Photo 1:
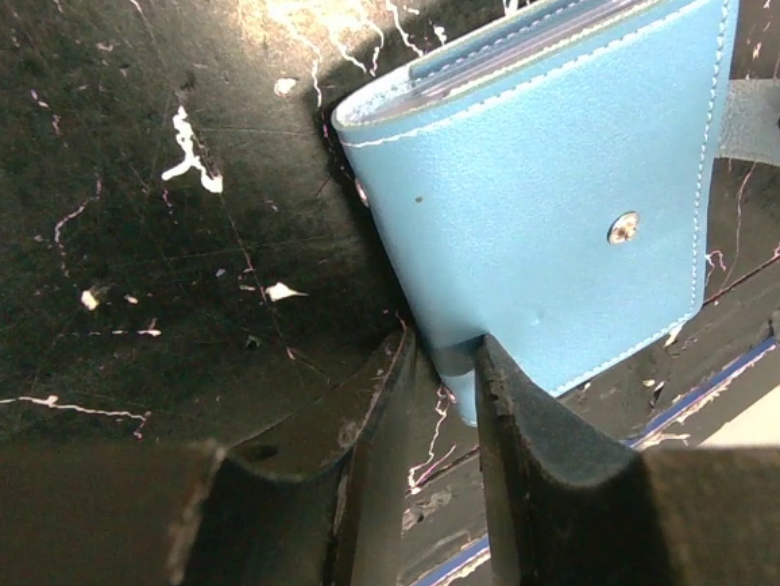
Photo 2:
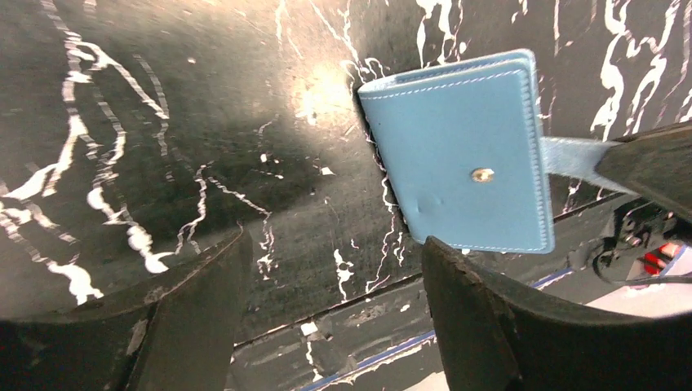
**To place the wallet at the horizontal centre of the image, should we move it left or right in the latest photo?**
Left

